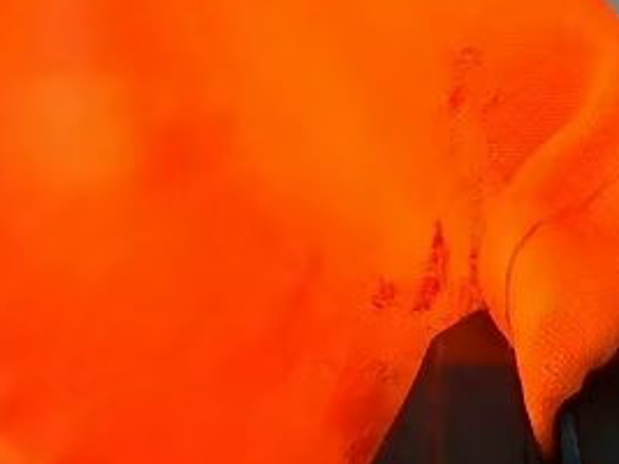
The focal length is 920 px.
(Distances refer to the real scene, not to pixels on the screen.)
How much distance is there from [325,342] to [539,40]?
1.93 inches

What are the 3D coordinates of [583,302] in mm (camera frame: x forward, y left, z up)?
(71, -22, -6)

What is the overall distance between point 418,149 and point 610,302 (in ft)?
0.13

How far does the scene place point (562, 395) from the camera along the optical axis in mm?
69

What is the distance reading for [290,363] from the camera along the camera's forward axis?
0.12 meters

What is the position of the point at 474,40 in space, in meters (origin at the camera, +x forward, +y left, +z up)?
(0.098, -0.018, 0.021)

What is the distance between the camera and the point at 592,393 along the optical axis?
68mm

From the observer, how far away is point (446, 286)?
0.10m

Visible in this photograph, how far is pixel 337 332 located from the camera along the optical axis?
0.12m

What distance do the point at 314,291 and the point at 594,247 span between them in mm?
57

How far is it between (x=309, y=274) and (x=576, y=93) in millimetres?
52

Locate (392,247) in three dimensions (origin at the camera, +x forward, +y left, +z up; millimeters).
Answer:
(114, -11, -2)

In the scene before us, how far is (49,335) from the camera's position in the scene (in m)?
0.14

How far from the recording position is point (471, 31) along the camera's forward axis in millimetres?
99

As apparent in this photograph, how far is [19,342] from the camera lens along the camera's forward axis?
0.14 meters

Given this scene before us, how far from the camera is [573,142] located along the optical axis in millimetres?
80
